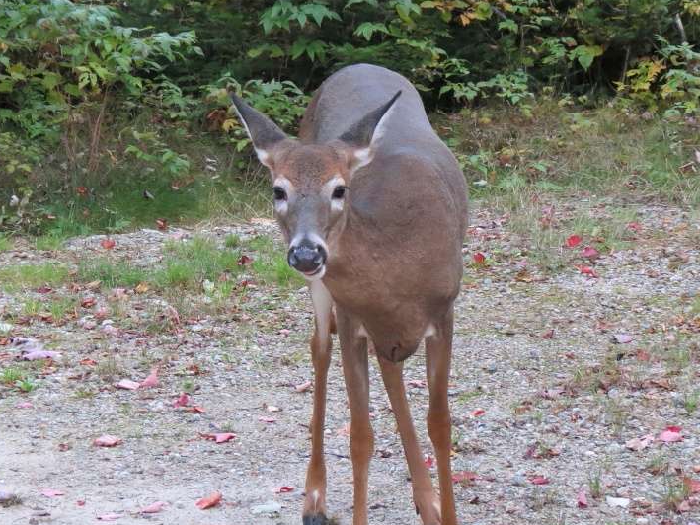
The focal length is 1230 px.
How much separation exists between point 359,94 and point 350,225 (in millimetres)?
1522

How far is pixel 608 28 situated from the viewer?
460 inches

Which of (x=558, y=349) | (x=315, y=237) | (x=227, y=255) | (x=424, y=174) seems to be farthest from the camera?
(x=227, y=255)

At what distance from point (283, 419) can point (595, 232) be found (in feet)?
11.4

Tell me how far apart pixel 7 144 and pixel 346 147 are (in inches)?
281

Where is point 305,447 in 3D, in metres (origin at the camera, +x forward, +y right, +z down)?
(5.67, -0.21, 0.86)

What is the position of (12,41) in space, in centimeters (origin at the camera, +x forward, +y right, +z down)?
(1049, -290, -190)

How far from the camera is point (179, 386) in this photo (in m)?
6.48

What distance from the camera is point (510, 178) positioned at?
10.2m

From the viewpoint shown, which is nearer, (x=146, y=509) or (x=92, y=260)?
(x=146, y=509)

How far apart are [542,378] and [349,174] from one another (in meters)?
2.62

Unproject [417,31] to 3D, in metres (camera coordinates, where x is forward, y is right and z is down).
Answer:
(11.27, 0.61, -2.11)

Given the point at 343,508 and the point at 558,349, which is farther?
the point at 558,349

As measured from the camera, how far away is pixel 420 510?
4.71m

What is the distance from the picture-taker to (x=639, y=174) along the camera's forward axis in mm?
10073

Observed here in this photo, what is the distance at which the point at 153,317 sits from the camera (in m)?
7.43

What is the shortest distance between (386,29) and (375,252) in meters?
7.26

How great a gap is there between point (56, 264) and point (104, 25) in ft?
9.22

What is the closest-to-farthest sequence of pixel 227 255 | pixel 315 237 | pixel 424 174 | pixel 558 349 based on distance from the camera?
pixel 315 237
pixel 424 174
pixel 558 349
pixel 227 255

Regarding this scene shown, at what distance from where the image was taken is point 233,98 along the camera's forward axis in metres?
4.27

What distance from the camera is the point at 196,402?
247 inches

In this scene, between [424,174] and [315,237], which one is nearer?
[315,237]

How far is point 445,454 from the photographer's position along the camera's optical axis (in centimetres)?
435
